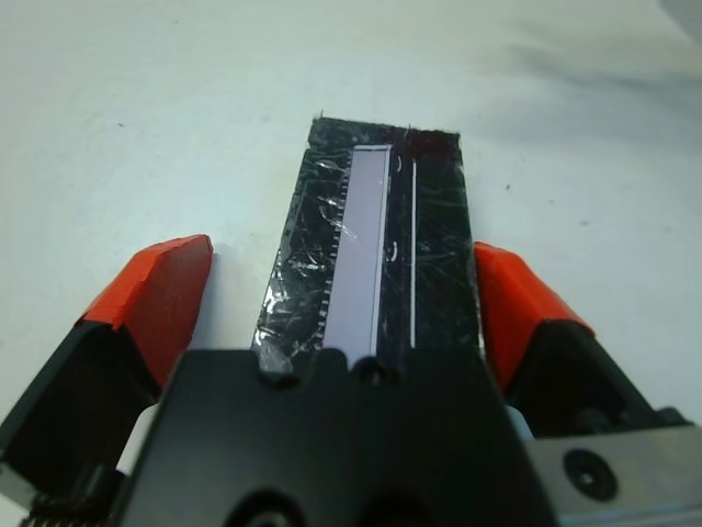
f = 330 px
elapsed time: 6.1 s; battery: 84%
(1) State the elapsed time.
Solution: 6.1 s
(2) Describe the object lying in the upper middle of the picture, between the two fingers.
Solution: It is a dark, shiny rectangular object with a pale lilac strip running along it.
(3) the depth at point (195,313)? No need to be exact.
Solution: Approx. 0.10 m.
(4) Depth to the pale lilac strip at (361,246), please. No need to be exact.
Solution: Approx. 0.09 m.
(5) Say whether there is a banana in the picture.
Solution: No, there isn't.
(6) What's the range from the camera to point (263,107)? No need to be exact.
Solution: Approx. 0.16 m.
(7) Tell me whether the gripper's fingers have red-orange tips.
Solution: Yes, both gripper fingers have red-orange tips.
